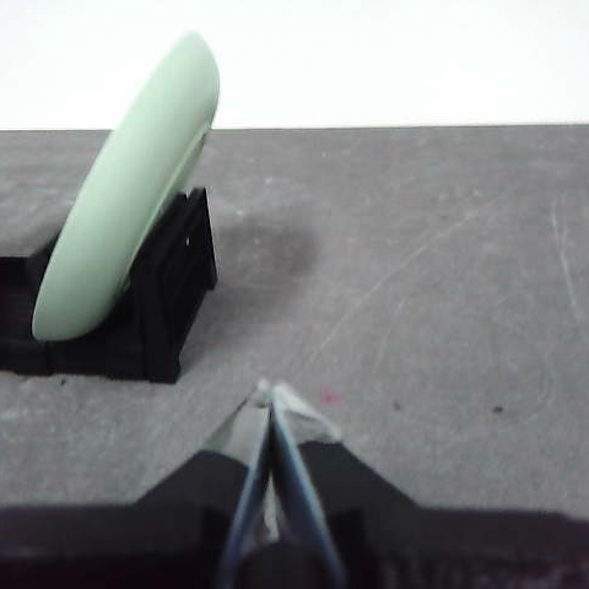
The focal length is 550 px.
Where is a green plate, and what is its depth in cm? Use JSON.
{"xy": [122, 203], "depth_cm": 24.4}
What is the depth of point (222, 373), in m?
0.334
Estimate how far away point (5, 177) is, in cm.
63.9
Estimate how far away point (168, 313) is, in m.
0.318
